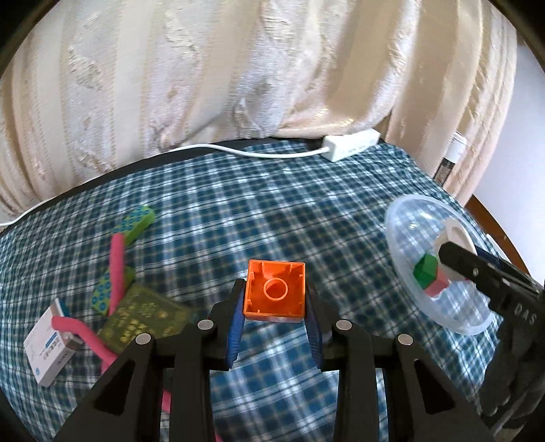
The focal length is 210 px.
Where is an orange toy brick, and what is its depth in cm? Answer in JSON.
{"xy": [274, 290], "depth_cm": 10.7}
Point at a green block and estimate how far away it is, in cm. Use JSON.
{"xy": [425, 272], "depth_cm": 17.9}
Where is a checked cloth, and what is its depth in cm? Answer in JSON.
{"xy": [273, 204], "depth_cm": 27.8}
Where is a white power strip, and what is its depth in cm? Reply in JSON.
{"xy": [351, 143], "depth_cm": 36.7}
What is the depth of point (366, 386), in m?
0.043
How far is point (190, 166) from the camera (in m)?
0.331
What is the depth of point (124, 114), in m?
0.251
